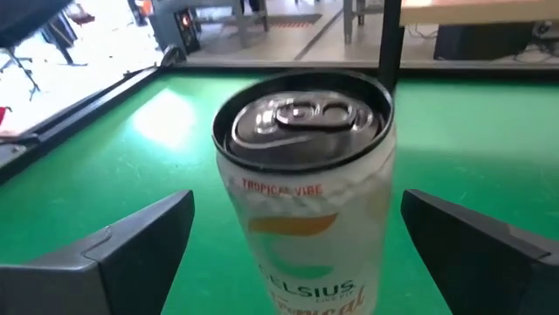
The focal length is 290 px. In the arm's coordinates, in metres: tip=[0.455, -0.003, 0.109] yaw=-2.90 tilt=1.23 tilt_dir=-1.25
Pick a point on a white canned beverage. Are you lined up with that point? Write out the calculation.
White canned beverage: at (306, 201)
Going straight down, the gripper lands at: (306, 205)
Error right in the image: about 0.002 m
Error up in the image: about -0.018 m
Image right, in the arm's axes = (cos(yaw), sin(yaw)) = (cos(-2.90), sin(-2.90)) = (-0.971, -0.239)
Image up, in the arm's axes = (-sin(yaw), cos(yaw)) = (0.239, -0.971)
Move = error right * image right + error up * image up = 0.002 * (-0.971, -0.239) + (-0.018) * (0.239, -0.971) = (-0.006, 0.017) m
Target = tip + move = (0.455, -0.003) + (-0.006, 0.017) = (0.449, 0.014) m
Distance to move = sqrt((-0.006)^2 + 0.017^2) = 0.018 m
Lined up (within 0.02 m)? 0.018 < 0.02, so yes
